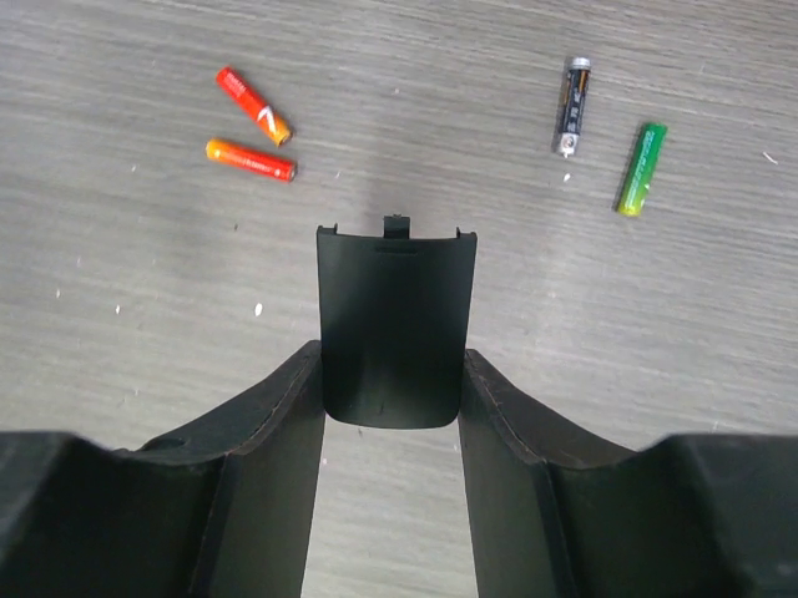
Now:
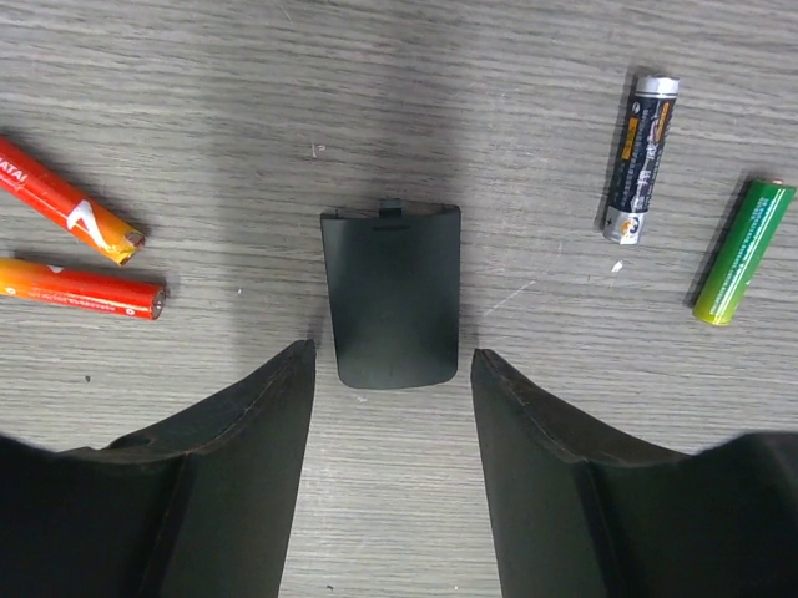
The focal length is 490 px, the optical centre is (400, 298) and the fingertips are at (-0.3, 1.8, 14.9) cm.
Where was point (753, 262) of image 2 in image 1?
[647, 173]
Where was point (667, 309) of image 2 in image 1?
[601, 211]
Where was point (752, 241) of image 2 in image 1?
[644, 158]
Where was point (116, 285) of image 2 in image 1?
[272, 160]
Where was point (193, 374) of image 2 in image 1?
[298, 231]
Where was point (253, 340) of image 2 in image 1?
[340, 210]
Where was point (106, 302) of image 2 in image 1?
[265, 168]
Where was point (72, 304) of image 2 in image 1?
[246, 168]
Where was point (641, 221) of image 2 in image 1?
[575, 140]
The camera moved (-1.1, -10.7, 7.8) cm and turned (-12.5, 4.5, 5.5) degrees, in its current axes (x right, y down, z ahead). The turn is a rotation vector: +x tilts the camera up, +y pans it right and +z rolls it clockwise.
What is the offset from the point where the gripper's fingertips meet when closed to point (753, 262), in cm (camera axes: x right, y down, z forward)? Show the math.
Match in image 1: (647, 173)
Lens distortion: small
Corrected for the turn = (647, 173) rotated by (12.5, -4.5, -5.5) degrees = (601, 34)
Disparity in y = 34 − 262 = -228 px
Pixels from centre = 34 − 298 = -264 px
Depth = (focal length × move down − pixels from centre × move ahead) / disparity = (490 × (-10.7) − (-264) × 7.8) / (-228) = (-5243 − (-2059.2)) / (-228) = -3183.8 / (-228) = 14.0 cm
Right of the camera = (x − centre x) × depth / focal length = (753 − 400) × 14.0 / 490 = 10.1 cm
Down from the camera = (y − centre y) × depth / focal length = (262 − 298) × 14.0 / 490 = -1.0 cm
From the fingertips = (right, down, depth) − fingertips = (10.1, -1.0, 14.0) − (-0.3, 1.8, 14.9) = (10.4, -2.8, -0.9) cm
Between the fingers? no
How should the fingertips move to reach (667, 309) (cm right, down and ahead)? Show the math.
Match in image 1: (601, 211)
Lens distortion: small
Corrected for the turn = (601, 211) rotated by (12.5, -4.5, -5.5) degrees = (555, 80)
Disparity in y = 80 − 309 = -229 px
Pixels from centre = 80 − 298 = -218 px
Depth = (focal length × move down − pixels from centre × move ahead) / disparity = (490 × (-10.7) − (-218) × 7.8) / (-229) = (-5243 − (-1700.4)) / (-229) = -3542.6 / (-229) = 15.5 cm
Right of the camera = (x − centre x) × depth / focal length = (667 − 400) × 15.5 / 490 = 8.4 cm
Down from the camera = (y − centre y) × depth / focal length = (309 − 298) × 15.5 / 490 = 0.3 cm
From the fingertips = (right, down, depth) − fingertips = (8.4, 0.3, 15.5) − (-0.3, 1.8, 14.9) = (8.7, -1.5, 0.6) cm
Between the fingers? no
